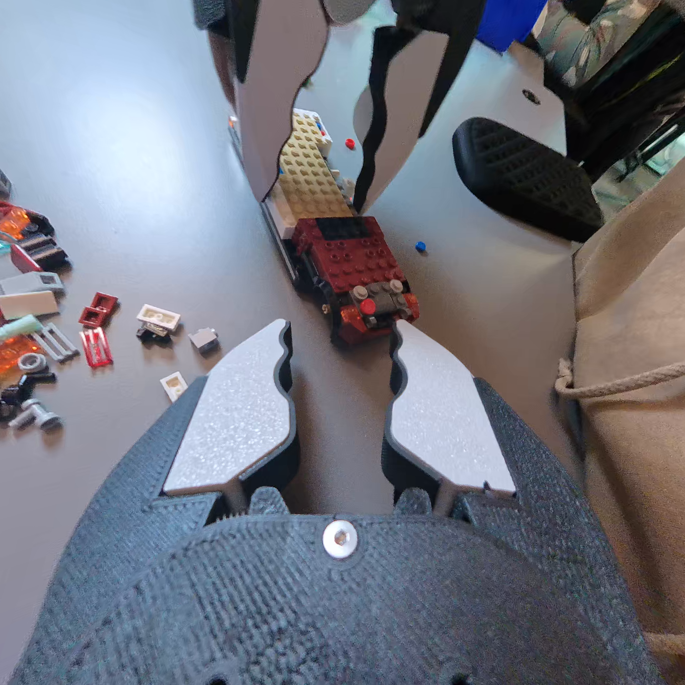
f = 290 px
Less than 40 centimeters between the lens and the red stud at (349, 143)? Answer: Yes.
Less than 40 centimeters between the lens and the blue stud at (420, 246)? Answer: Yes.
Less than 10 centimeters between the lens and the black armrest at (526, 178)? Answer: No.
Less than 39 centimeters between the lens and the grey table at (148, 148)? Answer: Yes.
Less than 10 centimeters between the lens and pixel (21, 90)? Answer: No.
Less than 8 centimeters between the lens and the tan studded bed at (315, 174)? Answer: No.
